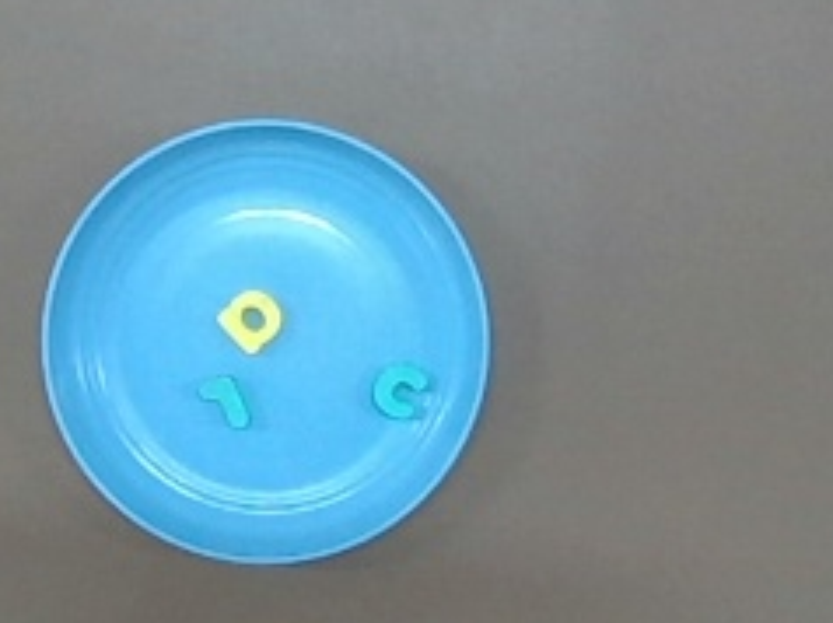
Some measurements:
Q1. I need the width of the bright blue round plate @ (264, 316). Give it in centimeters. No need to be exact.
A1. Around 20 centimeters across.

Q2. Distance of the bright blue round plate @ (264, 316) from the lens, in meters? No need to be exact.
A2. That's 0.61 meters.

